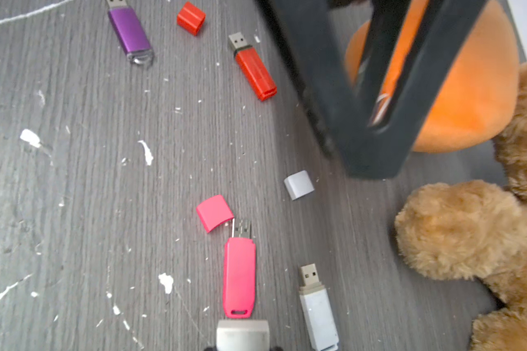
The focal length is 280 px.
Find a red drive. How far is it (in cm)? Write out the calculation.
Position in the image: (255, 70)
Opposite edges: (233, 34), (270, 97)
Size in the image = √((270 − 233)² + (97 − 34)²) = 73 px
Actual size ≈ 5.7 cm
Depth = focal length × actual size / size in the image = 280 × 5.7 / 73 = 21.9 cm
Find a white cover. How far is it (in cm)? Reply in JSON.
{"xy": [298, 184], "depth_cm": 20.0}
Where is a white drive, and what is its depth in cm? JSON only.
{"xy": [318, 312], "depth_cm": 17.9}
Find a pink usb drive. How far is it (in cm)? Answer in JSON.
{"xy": [239, 278], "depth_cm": 16.4}
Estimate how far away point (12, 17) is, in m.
0.166
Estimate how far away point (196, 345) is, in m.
0.155
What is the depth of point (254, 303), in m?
0.174
